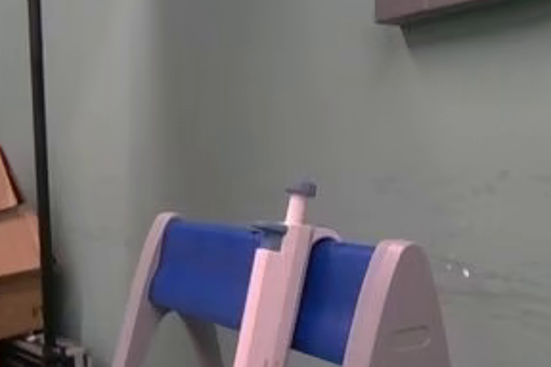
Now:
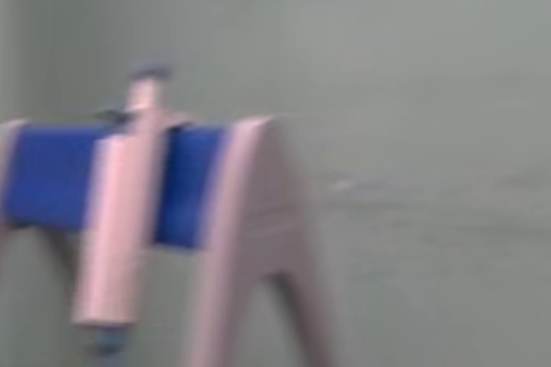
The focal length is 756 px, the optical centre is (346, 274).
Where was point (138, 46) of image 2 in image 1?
[274, 127]
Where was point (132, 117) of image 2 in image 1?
[280, 232]
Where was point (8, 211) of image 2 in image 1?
[158, 297]
